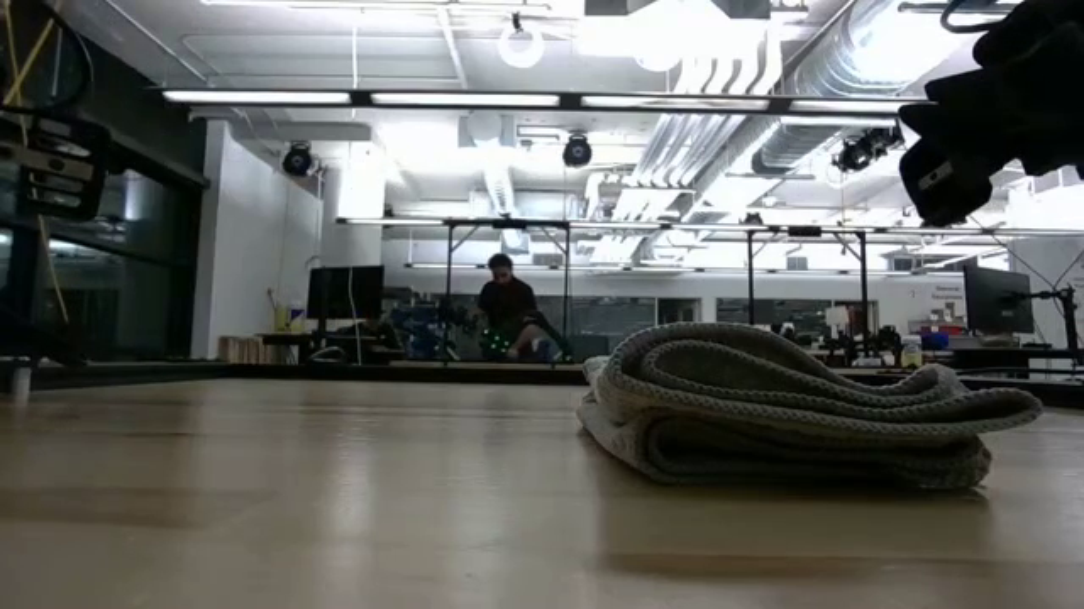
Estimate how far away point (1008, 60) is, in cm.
37.3
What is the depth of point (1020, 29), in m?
0.362
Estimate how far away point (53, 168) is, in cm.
29.6
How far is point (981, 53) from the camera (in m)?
0.387
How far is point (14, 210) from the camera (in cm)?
29.4
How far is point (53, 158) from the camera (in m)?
0.304
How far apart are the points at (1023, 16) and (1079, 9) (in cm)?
2.7
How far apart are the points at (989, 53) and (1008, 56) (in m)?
0.013
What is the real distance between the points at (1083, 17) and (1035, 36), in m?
0.023
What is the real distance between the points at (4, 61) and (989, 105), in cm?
54.2
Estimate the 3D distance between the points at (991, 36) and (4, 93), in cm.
68.4
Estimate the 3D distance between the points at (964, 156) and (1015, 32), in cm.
9.8
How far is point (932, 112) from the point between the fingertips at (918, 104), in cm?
2.1
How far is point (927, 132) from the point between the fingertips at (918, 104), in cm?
2.1
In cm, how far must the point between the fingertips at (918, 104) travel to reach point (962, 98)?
2.2
